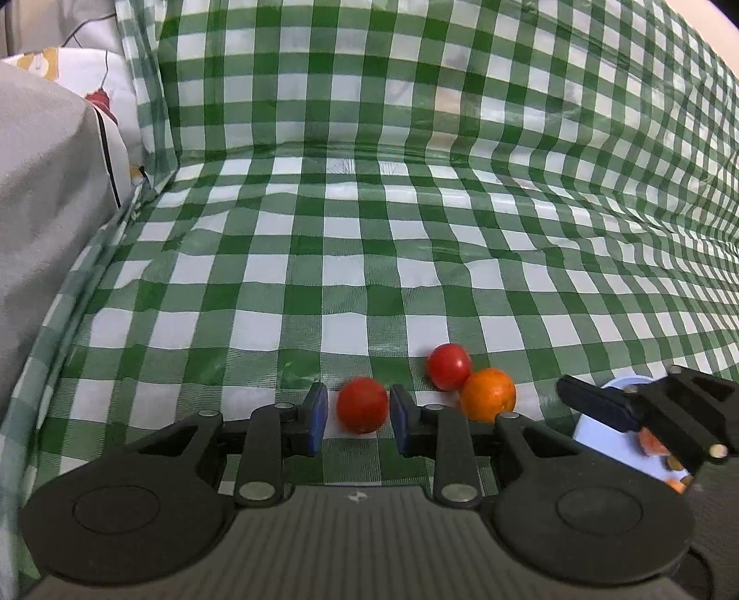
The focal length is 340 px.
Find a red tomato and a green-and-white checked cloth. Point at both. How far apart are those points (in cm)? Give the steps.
Red tomato: pixel (447, 365), depth ≈ 21.2 cm
Green-and-white checked cloth: pixel (378, 182), depth ≈ 36.1 cm
Gap in the image plane ≈ 17.9 cm
Depth gap = 36.1 - 21.2 = 14.9 cm
Total distance = √(gap in the image plane² + depth gap²) = √(17.9² + 14.9²) = 23.3 cm
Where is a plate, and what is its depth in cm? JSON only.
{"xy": [622, 447], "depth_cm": 18.9}
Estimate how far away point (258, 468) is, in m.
0.068
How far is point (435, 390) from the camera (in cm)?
22.1
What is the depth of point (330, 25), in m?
0.278
